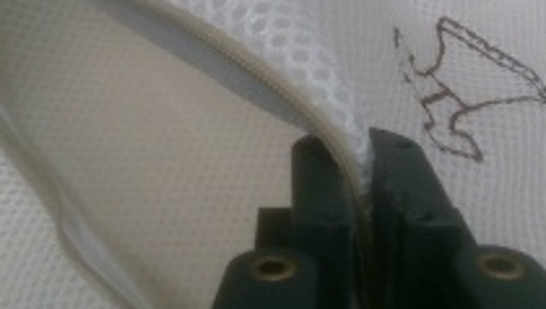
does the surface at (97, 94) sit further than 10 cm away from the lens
yes
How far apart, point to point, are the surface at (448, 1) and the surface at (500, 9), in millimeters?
roughly 24 mm
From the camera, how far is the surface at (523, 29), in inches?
roughly 9.4 in
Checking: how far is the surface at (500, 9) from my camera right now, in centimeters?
roughly 24.3 cm
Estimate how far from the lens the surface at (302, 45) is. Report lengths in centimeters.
roughly 11.6 cm
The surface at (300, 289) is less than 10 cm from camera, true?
yes
